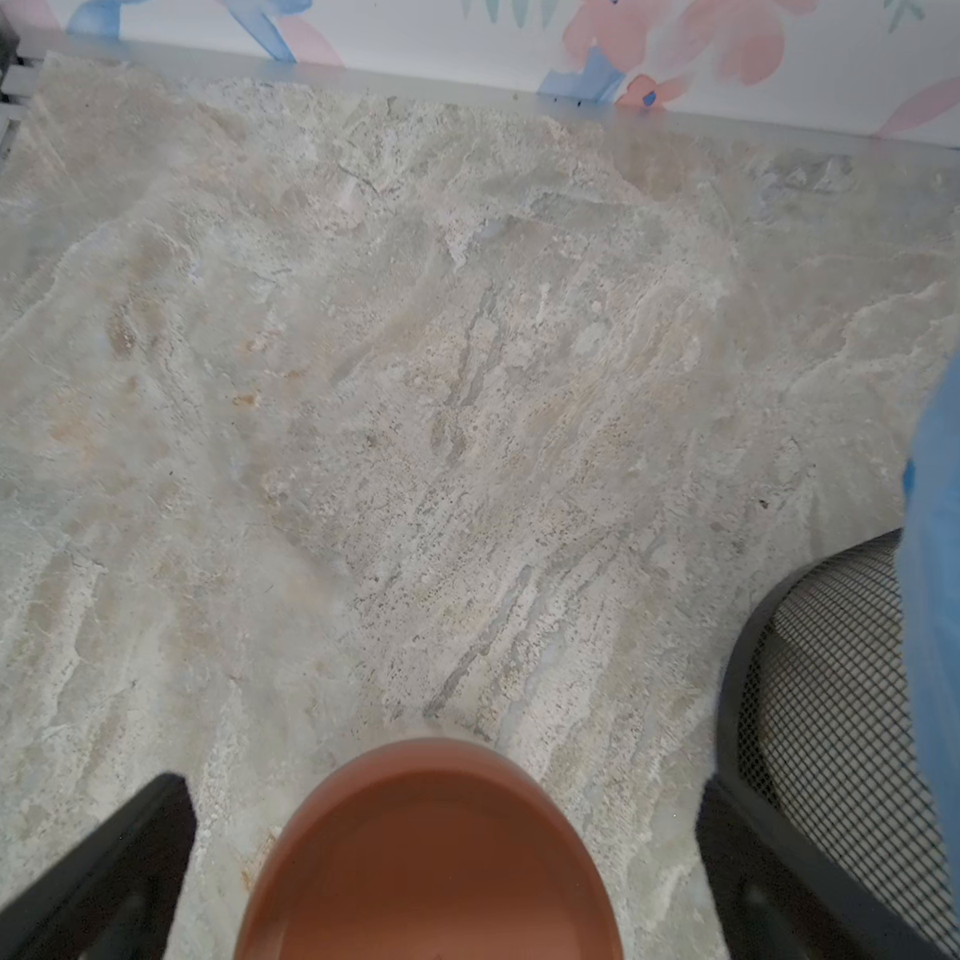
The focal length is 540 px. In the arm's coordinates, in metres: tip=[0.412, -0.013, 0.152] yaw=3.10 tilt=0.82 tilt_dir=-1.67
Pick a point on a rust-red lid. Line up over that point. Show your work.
Rust-red lid: at (431, 857)
Going straight down, the gripper lands at: (442, 777)
Gap right in the image ≈ -0.002 m
Gap up in the image ≈ -0.014 m
Image right, in the arm's axes = (cos(yaw), sin(yaw)) = (cos(3.10), sin(3.10)) = (-0.999, 0.042)
Image up, in the arm's axes = (-sin(yaw), cos(yaw)) = (-0.042, -0.999)
Move = gap right · image right + gap up · image up = -0.002 · (-0.999, 0.042) + (-0.014) · (-0.042, -0.999) = (0.003, 0.014) m
New position = tip + move = (0.412, -0.013) + (0.003, 0.014) = (0.415, 0.001) m
Distance to move = √(0.003² + 0.014²) = 0.014 m
Lined up before the move (within 0.02 m)? 0.014 < 0.02, so yes
